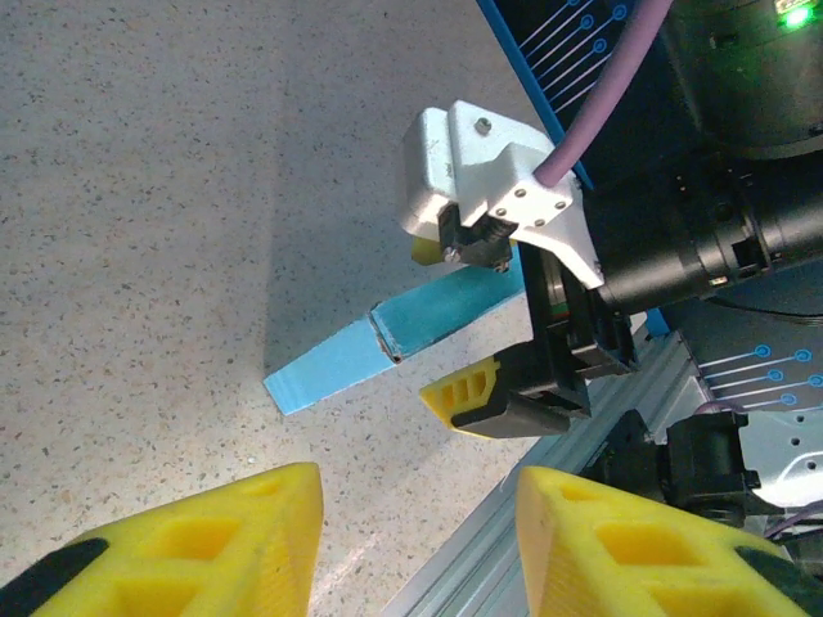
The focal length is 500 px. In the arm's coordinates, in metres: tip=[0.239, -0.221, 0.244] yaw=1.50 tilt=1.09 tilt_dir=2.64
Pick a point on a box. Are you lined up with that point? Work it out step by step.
Box: at (338, 365)
Going straight down, the gripper lands at: (143, 528)
Gap right in the picture ≈ 0.059 m
Gap up in the picture ≈ 0.078 m
Picture right, in the arm's axes = (cos(yaw), sin(yaw)) = (cos(1.50), sin(1.50)) = (0.071, 0.997)
Picture up, in the arm's axes = (-sin(yaw), cos(yaw)) = (-0.997, 0.071)
Move = gap right × picture right + gap up × picture up = 0.059 × (0.071, 0.997) + 0.078 × (-0.997, 0.071) = (-0.074, 0.064) m
New position = tip + move = (0.239, -0.221) + (-0.074, 0.064) = (0.165, -0.157) m
Length of the move = √((-0.074)² + 0.064²) = 0.098 m
Lined up (within 0.02 m)? 0.098 ≥ 0.02, so no
